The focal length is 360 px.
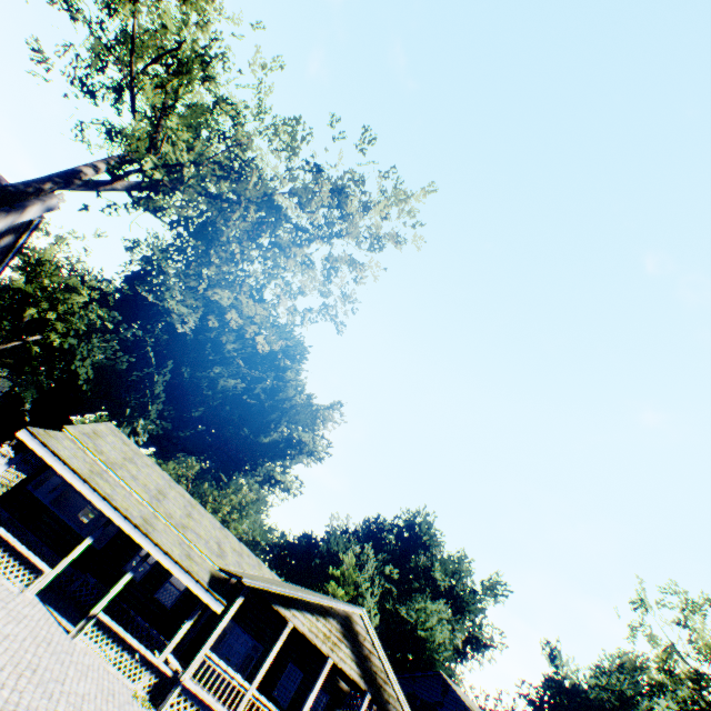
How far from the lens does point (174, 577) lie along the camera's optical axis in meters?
25.8

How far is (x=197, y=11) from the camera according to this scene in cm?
1316

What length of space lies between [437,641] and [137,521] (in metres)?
38.4

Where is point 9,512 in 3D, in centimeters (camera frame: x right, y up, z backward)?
(-1443, -656, -1483)

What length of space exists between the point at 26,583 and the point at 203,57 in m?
21.0

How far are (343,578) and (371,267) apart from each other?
39738 millimetres

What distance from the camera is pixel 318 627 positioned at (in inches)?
625

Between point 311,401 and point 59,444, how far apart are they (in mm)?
38207

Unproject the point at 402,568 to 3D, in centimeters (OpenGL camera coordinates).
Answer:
(657, -2959, -4944)

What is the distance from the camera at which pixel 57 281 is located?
37.8 meters

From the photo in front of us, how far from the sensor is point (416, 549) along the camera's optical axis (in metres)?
53.9

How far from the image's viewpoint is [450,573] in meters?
49.0

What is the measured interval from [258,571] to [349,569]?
2294 centimetres

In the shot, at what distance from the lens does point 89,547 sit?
15734 mm

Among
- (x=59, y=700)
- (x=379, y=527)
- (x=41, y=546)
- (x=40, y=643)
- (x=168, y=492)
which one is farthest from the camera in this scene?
(x=379, y=527)

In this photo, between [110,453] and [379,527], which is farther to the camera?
[379,527]

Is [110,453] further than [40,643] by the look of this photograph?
Yes

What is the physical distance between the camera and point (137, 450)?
22.6 meters

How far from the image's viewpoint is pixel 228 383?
44.7m

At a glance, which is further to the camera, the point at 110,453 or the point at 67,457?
the point at 110,453

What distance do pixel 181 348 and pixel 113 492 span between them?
36260 millimetres

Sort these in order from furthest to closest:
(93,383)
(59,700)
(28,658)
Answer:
(93,383) → (28,658) → (59,700)

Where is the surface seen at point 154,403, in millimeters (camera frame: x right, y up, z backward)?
(-24360, -5871, -43188)
